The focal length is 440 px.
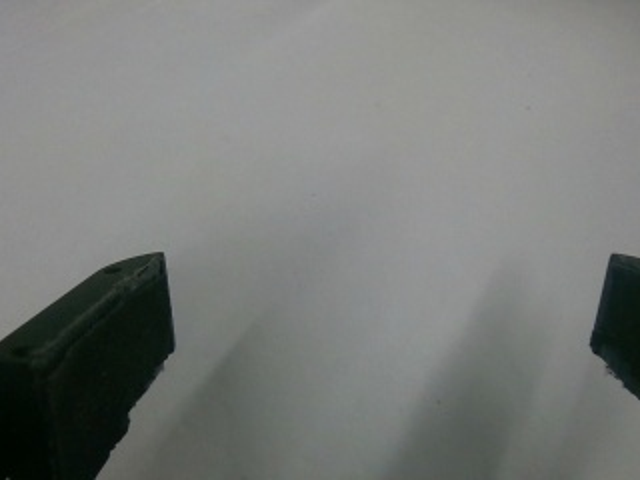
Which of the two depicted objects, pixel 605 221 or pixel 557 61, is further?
pixel 557 61

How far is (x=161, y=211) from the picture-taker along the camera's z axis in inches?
5.62

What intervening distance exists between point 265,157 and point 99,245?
2.39 inches

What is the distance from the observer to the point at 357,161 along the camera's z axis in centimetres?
15.7

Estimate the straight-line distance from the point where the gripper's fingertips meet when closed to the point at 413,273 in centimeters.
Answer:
2.4

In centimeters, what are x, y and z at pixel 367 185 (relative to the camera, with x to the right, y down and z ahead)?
(1.7, -1.9, 15.1)

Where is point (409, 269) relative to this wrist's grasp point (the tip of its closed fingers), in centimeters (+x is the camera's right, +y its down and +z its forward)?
(1.2, 0.1, 2.1)

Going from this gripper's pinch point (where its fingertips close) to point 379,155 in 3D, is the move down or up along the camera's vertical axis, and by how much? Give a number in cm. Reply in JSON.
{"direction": "up", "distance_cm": 3.9}

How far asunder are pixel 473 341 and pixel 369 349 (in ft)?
0.099

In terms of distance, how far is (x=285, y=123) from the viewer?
16.6 centimetres

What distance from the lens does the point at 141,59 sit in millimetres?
183

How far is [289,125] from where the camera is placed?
16.5 centimetres

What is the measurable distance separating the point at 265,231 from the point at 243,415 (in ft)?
0.182

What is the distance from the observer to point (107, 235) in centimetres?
13.7

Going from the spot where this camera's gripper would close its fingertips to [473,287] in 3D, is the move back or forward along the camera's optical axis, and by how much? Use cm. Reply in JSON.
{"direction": "forward", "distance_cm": 1.9}

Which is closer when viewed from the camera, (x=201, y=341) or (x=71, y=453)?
(x=71, y=453)

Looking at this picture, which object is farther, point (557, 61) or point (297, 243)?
point (557, 61)

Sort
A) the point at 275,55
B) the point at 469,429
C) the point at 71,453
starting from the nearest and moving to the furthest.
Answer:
1. the point at 71,453
2. the point at 469,429
3. the point at 275,55

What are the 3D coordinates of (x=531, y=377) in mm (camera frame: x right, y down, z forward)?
(58, 38, 117)

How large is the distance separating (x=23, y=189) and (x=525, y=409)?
16.6 cm

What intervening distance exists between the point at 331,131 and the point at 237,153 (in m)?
0.036

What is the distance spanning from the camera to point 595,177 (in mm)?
157

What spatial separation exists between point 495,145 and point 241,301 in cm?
11.2

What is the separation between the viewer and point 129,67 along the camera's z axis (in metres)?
0.179

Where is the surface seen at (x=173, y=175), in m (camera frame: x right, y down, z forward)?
(-0.050, -0.022, 0.151)

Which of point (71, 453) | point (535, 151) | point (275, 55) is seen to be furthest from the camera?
point (275, 55)

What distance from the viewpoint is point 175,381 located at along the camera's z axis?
0.375 feet
